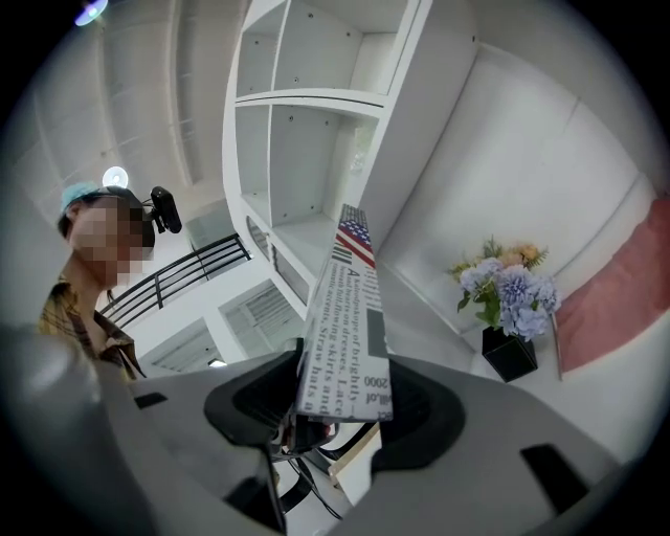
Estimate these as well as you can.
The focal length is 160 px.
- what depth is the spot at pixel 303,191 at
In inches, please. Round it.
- 15 in.
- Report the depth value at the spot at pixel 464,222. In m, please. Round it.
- 0.23 m.
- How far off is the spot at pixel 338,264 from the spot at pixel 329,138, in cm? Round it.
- 36 cm.
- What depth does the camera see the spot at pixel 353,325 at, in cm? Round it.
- 9 cm.
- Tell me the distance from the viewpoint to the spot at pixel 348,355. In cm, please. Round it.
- 8 cm.
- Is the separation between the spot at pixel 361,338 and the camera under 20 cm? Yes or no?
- Yes.
